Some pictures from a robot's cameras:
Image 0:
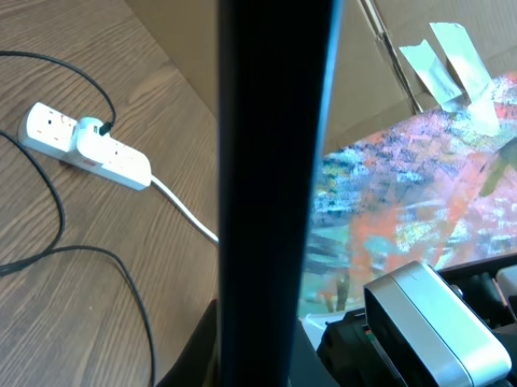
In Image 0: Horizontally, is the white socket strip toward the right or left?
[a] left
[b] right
a
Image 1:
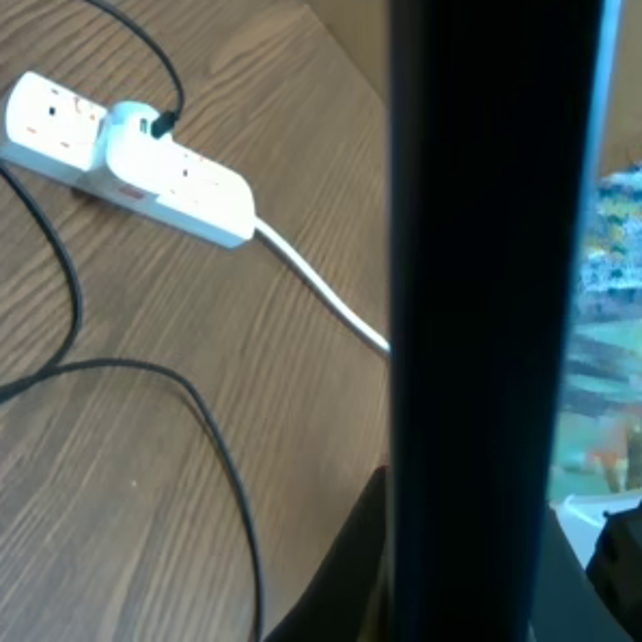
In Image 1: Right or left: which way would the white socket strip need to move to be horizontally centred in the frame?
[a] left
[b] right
b
